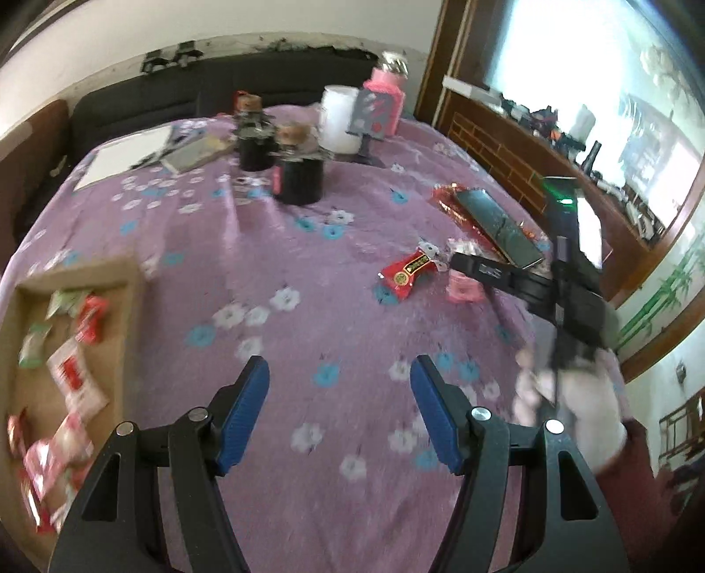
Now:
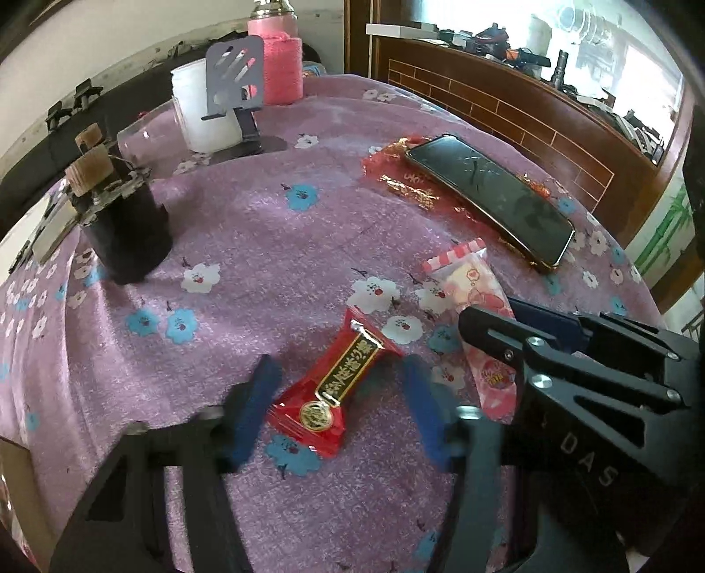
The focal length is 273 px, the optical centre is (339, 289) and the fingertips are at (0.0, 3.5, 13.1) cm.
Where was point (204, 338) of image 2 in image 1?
[346, 240]
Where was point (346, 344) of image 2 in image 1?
[416, 256]
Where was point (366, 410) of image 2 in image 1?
[421, 288]
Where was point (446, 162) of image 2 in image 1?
[476, 205]
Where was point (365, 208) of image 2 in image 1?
[429, 212]
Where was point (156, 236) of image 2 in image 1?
[317, 187]
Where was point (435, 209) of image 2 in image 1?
[462, 225]
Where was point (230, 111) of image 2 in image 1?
[360, 134]
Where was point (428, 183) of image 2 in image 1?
[462, 211]
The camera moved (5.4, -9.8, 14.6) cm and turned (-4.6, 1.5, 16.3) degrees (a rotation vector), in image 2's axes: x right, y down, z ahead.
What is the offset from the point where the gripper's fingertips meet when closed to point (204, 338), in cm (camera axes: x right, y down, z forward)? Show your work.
In image 1: (346, 240)
Lens distortion: large, but it mostly cancels out here
With the camera's turn undone = (346, 240) rotated by (4.6, -1.5, -16.3) degrees = (322, 218)
Disparity in y = 218 - 338 = -120 px
Pixels from centre = 218 - 289 = -71 px
Depth = (focal length * move down - pixels from centre * move ahead) / disparity = (273 * (-9.8) - (-71) * 14.6) / (-120) = (-2675.4 - (-1036.6)) / (-120) = -1638.8 / (-120) = 13.7 cm
Right of the camera: about -7.5 cm
Down from the camera: about 2.7 cm
Offset = (right, down, depth) - fingertips = (-7.5, 2.7, 13.7) - (0.0, 3.5, 13.1) = (-7.5, -0.8, 0.6) cm
Would closing now pinch that exact spot? no
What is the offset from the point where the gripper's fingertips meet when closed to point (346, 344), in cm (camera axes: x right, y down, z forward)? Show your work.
In image 1: (416, 256)
Lens distortion: small
With the camera's turn undone = (416, 256) rotated by (4.6, -1.5, -16.3) degrees = (394, 214)
Disparity in y = 214 - 344 = -130 px
Pixels from centre = 214 - 289 = -75 px
Depth = (focal length * move down - pixels from centre * move ahead) / disparity = (273 * (-9.8) - (-75) * 14.6) / (-130) = (-2675.4 - (-1095)) / (-130) = -1580.4 / (-130) = 12.2 cm
Right of the camera = (x - centre x) * depth / focal length = (346 - 339) * 12.2 / 273 = 0.3 cm
Down from the camera = (y - centre y) * depth / focal length = (344 - 289) * 12.2 / 273 = 2.5 cm
Offset = (right, down, depth) - fingertips = (0.3, 2.5, 12.2) - (0.0, 3.5, 13.1) = (0.3, -1.0, -0.9) cm
Would closing now pinch that exact spot? maybe
